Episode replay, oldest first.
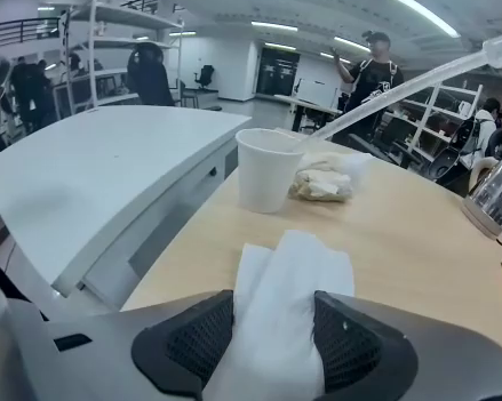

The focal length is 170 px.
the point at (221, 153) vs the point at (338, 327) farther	point at (221, 153)
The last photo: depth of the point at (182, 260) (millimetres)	124
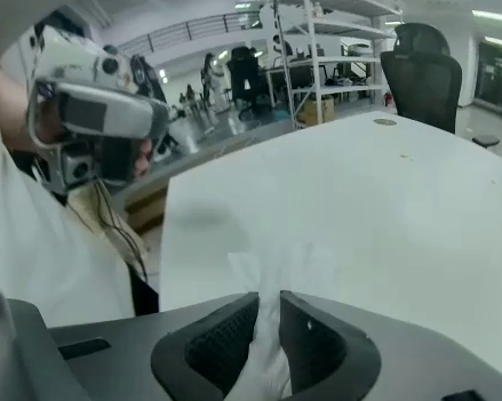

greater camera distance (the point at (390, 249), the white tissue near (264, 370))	point at (390, 249)
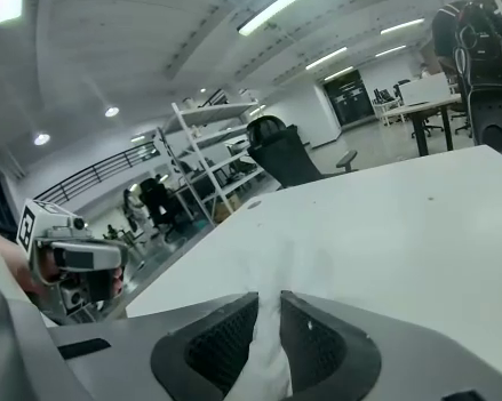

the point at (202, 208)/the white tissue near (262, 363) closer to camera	white tissue near (262, 363)
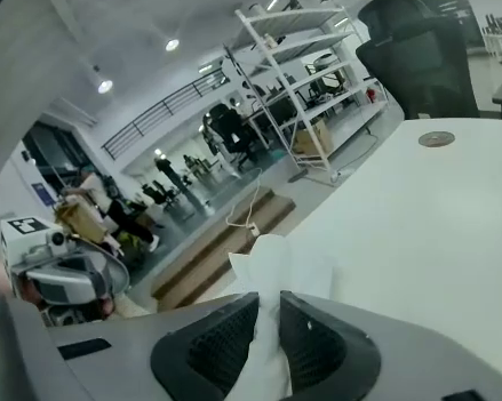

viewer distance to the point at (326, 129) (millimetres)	1780
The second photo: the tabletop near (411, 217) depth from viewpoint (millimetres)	132
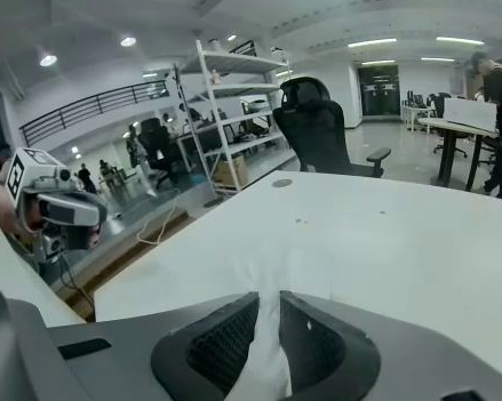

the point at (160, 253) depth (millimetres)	325
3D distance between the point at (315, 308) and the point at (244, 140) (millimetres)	2728
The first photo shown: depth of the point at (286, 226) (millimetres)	166
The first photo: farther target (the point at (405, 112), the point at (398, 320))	point at (405, 112)
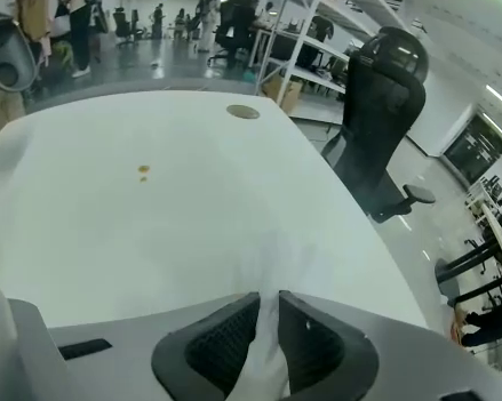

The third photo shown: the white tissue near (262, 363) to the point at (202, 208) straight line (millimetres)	2686
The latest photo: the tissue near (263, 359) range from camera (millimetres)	84
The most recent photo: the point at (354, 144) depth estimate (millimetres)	663
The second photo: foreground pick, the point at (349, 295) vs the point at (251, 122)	point at (349, 295)
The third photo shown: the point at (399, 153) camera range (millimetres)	2161
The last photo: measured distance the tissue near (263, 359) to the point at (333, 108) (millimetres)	3371
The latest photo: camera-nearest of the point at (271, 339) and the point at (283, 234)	point at (271, 339)
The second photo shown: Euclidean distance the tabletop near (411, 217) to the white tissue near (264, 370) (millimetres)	189
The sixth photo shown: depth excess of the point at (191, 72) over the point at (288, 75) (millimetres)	449
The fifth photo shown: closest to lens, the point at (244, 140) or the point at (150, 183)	point at (244, 140)
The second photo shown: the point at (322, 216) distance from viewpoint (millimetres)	170
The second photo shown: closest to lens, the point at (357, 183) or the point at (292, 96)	point at (357, 183)
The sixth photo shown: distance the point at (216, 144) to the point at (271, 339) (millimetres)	207
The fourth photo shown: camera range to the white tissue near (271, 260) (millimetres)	136
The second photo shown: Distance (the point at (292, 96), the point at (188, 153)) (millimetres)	1642
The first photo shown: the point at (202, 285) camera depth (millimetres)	111
